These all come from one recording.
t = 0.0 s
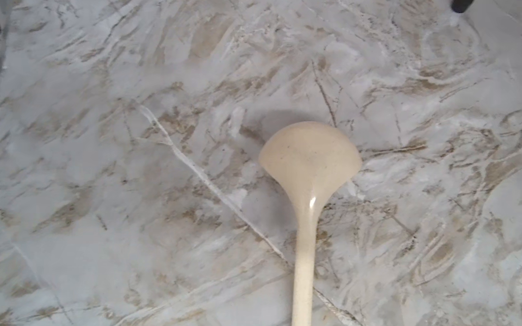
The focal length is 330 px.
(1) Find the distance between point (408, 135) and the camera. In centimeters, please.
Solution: It's 31.8 cm away.
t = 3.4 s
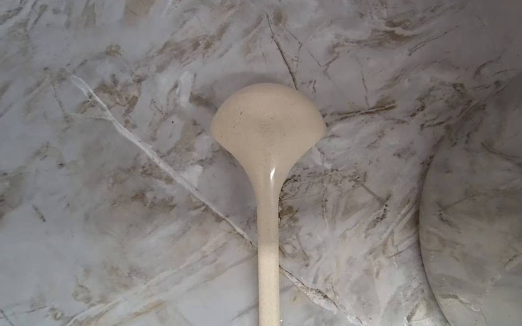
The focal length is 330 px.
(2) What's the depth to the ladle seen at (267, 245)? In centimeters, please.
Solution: Looks like 23.3 cm.
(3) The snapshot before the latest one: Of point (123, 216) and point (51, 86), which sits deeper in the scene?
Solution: Looks like point (51, 86).
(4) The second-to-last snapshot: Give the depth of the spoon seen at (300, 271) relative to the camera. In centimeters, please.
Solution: The camera is 25.5 cm from the spoon seen at (300, 271).
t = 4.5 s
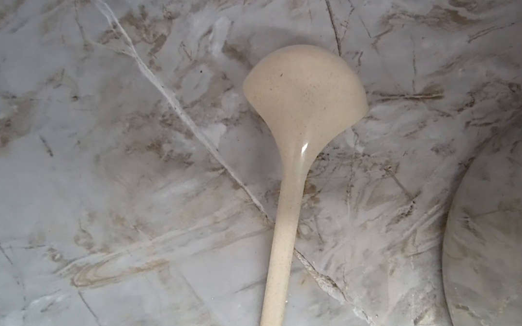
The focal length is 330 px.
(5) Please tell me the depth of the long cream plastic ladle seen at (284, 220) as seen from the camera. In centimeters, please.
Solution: 22.0 cm from the camera.
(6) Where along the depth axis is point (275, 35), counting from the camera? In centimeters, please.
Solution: It's 27.8 cm away.
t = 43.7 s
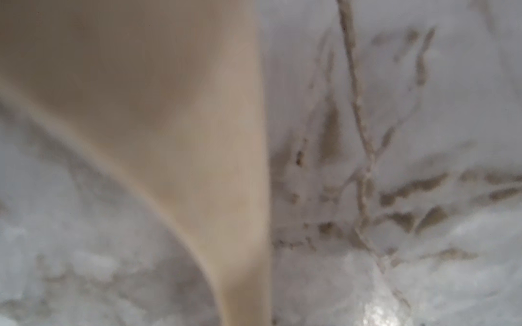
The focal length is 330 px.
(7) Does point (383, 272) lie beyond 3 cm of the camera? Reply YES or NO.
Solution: YES
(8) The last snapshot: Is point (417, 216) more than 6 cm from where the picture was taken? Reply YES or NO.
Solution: YES
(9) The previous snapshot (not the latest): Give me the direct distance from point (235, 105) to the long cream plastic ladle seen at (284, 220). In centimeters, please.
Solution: I get 10.0 cm.
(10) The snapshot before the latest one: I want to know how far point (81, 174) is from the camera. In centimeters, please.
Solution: Depth: 26.3 cm.
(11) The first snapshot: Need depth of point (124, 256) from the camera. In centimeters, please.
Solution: That's 29.9 cm.
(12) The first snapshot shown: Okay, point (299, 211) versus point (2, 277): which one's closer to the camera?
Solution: Pretty sure it's point (299, 211).
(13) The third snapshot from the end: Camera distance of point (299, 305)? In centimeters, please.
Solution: Maybe 25.4 cm.
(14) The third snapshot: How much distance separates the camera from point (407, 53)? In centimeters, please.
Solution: 27.5 cm or so.
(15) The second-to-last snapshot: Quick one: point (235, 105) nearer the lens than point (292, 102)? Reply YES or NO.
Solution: NO
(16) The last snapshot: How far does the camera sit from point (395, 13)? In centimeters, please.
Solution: Its depth is about 7.1 cm.
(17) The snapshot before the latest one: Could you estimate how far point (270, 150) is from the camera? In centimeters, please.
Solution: Point (270, 150) sits about 26.4 cm away.
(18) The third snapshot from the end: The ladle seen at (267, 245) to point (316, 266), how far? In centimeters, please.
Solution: Straight line: 5.7 cm.
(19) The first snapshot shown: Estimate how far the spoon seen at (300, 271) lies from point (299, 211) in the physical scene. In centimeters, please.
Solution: 4.7 cm or so.
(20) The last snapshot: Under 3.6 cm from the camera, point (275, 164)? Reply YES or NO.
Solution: NO
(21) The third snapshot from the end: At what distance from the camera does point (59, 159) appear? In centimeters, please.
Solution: I'd say 29.0 cm.
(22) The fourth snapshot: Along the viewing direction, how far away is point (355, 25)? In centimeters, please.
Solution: About 7.2 cm from the camera.
